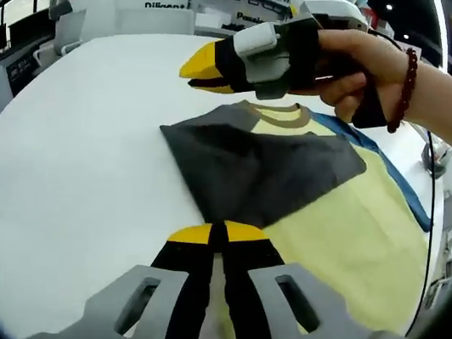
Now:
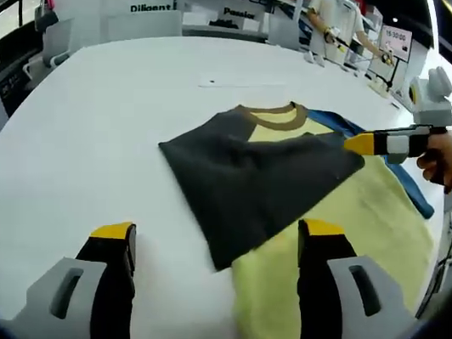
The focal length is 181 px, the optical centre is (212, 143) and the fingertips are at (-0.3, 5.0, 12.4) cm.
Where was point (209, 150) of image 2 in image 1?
[210, 137]
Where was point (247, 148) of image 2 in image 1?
[249, 139]
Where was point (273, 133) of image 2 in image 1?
[275, 129]
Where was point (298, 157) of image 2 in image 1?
[300, 154]
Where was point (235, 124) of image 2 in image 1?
[239, 116]
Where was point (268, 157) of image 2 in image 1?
[269, 150]
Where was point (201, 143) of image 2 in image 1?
[203, 130]
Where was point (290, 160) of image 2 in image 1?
[292, 155]
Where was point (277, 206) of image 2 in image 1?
[274, 197]
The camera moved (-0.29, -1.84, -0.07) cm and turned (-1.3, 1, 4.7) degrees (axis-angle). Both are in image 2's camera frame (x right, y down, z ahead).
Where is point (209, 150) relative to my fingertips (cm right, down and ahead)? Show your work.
Match in image 1: (210, 137)
Lens distortion: small
With the camera's turn undone = (210, 137) rotated by (1.3, -1, -4.7) degrees = (206, 133)
Disparity in y = 133 - 150 = -17 px
Pixels from centre = 133 - 143 = -10 px
Depth = (focal length * move down - pixels from centre * move ahead) / disparity = (181 * (-1.84) - (-10) * (-0.07)) / (-17) = (-333.04 - 0.7) / (-17) = -333.74 / (-17) = 19.6 cm
Right of the camera = (x - centre x) * depth / focal length = (209 - 212) * 19.6 / 181 = -0.3 cm
Down from the camera = (y - centre y) * depth / focal length = (150 - 143) * 19.6 / 181 = 0.8 cm
From the fingertips = (right, down, depth) - fingertips = (-0.3, 0.8, 19.6) - (-0.3, 5.0, 12.4) = (0.0, -4.2, 7.2) cm
Between the fingers? no
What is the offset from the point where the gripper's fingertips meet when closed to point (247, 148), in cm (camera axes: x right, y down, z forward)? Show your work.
Match in image 1: (249, 139)
Lens distortion: small
With the camera's turn undone = (249, 139) rotated by (1.3, -1, -4.7) degrees = (245, 132)
Disparity in y = 132 - 148 = -16 px
Pixels from centre = 132 - 143 = -11 px
Depth = (focal length * move down - pixels from centre * move ahead) / disparity = (181 * (-1.84) - (-11) * (-0.07)) / (-16) = (-333.04 - 0.77) / (-16) = -333.81 / (-16) = 20.9 cm
Right of the camera = (x - centre x) * depth / focal length = (247 - 212) * 20.9 / 181 = 4.0 cm
Down from the camera = (y - centre y) * depth / focal length = (148 - 143) * 20.9 / 181 = 0.6 cm
From the fingertips = (right, down, depth) - fingertips = (4.0, 0.6, 20.9) - (-0.3, 5.0, 12.4) = (4.3, -4.4, 8.5) cm
Between the fingers? no
